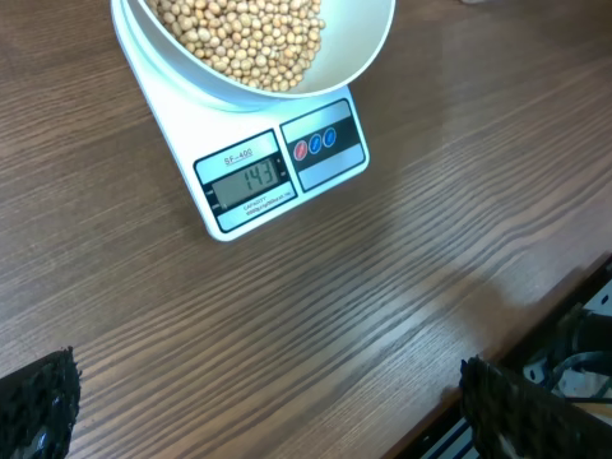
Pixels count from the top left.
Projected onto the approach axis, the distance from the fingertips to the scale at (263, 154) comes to 0.224 metres.
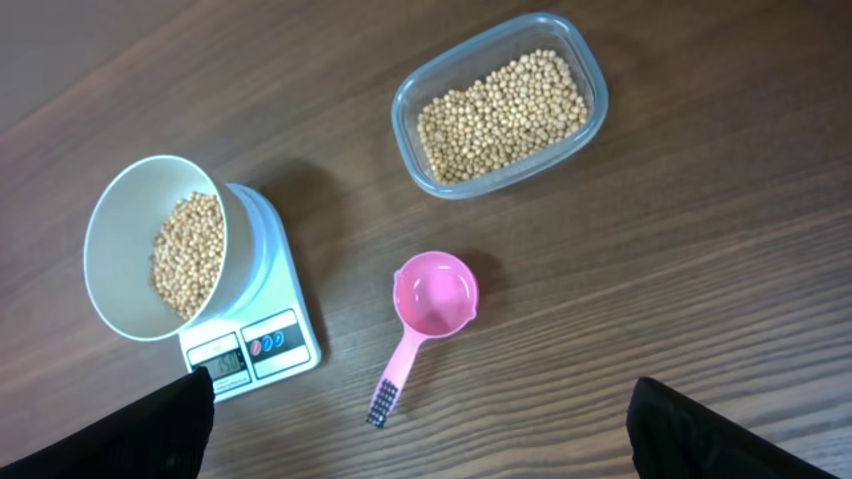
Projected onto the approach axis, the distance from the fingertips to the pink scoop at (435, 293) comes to 0.262 metres.
